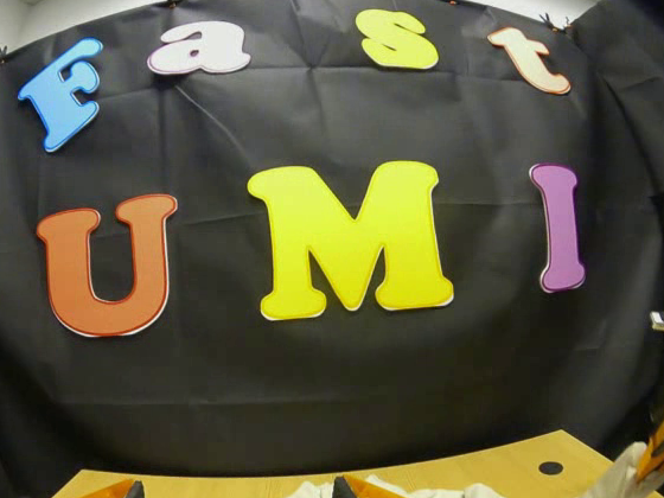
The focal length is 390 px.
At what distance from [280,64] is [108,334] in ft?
2.397

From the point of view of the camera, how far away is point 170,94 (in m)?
0.708

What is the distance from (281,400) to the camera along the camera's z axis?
2.012ft

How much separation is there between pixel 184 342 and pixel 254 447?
26.3 centimetres

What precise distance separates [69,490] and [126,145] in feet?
2.676

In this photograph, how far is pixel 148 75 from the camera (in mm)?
708

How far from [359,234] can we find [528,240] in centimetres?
35.0

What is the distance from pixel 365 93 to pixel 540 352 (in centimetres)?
67.8

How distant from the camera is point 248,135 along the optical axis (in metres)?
0.694

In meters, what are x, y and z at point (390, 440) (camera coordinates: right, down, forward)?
(0.130, 0.399, 0.632)

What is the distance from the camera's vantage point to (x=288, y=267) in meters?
0.648

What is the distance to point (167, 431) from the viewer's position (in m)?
0.581

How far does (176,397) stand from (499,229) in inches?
28.21

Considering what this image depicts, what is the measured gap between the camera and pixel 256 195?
0.667m

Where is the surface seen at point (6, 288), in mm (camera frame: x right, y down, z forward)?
(-652, 54, 562)

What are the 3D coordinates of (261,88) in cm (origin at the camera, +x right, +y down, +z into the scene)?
(-12.2, -38.7, 72.2)

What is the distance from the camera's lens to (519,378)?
2.195 ft

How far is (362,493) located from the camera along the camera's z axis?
0.371 feet
